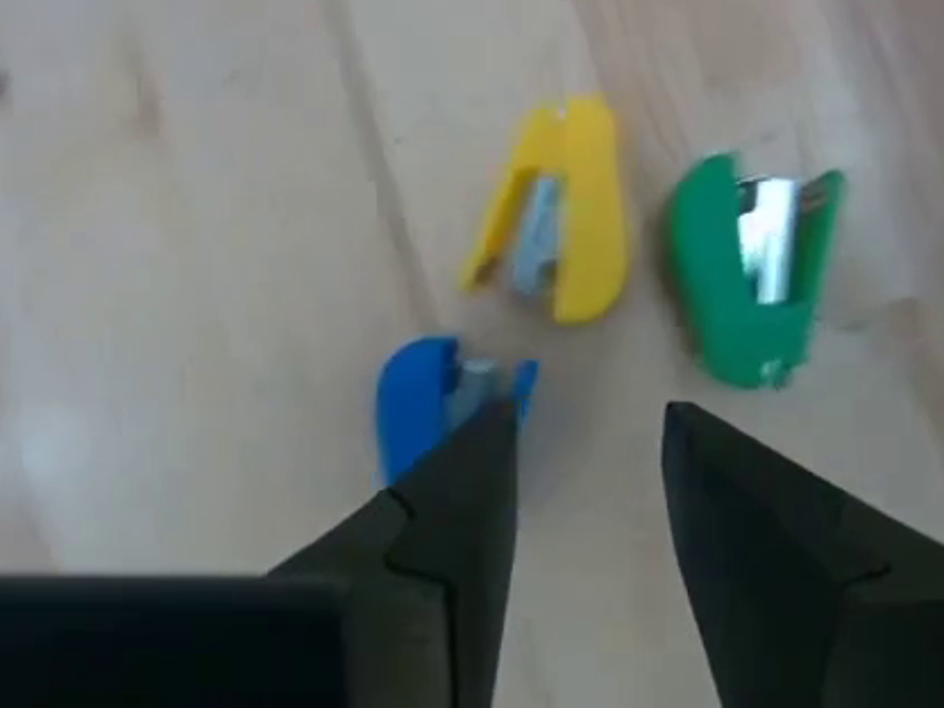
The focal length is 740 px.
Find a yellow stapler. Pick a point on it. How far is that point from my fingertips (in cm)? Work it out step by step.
Where the fingertips would meet: at (596, 428), depth ≈ 10.9 cm
Yellow stapler: at (554, 228), depth ≈ 12.8 cm
Forward = object depth - fingertip depth = 12.8 - 10.9 = 1.9 cm
Right of the fingertips ≈ -0.5 cm
Down from the fingertips ≈ -3.1 cm
Total distance = √(forward² + right² + down²) = √(1.9² + (-0.5)² + (-3.1)²) = 3.7 cm
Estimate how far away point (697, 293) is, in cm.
12.5
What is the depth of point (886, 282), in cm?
13.3
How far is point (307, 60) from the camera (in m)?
0.147
